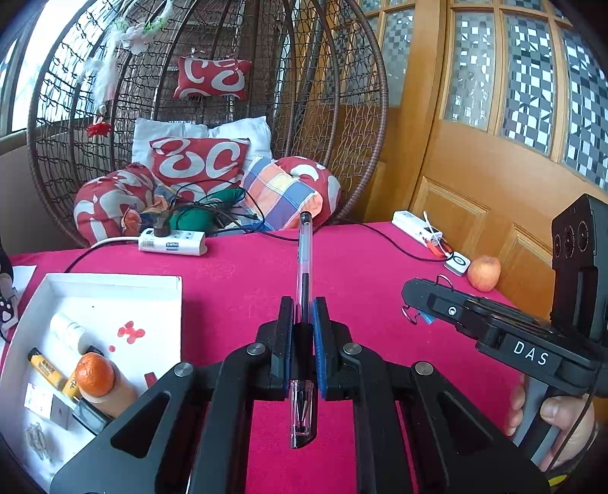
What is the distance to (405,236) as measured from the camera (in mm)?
601

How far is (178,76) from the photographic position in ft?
2.208

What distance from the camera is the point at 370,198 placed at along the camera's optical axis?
2.604 ft

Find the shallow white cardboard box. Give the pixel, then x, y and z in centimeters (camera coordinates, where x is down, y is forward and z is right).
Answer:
(114, 279), at (4.3, 24.6, -25.8)

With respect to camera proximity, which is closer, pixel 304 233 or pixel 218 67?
pixel 304 233

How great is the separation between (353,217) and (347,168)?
0.239 meters

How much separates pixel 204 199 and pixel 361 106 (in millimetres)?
599

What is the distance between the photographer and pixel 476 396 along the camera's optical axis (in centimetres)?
20.6

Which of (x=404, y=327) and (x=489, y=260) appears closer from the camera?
(x=404, y=327)

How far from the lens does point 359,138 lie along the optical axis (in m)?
0.648

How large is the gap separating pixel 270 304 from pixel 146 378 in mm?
199

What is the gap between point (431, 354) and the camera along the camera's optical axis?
0.901ft

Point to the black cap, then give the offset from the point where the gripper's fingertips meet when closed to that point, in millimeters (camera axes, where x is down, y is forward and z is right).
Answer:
(306,217), offset (-57, 35, 4)

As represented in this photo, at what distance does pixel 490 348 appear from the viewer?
0.246 ft

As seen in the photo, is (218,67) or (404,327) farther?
(218,67)

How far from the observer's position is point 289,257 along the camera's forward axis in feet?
1.435

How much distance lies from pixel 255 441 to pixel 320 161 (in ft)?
2.592

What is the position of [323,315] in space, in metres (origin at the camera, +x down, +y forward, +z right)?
(0.030, 0.101, 0.010)

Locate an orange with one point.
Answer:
[95,374]

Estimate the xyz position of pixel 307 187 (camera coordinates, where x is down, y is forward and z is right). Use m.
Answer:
(-0.144, 0.540, 0.017)
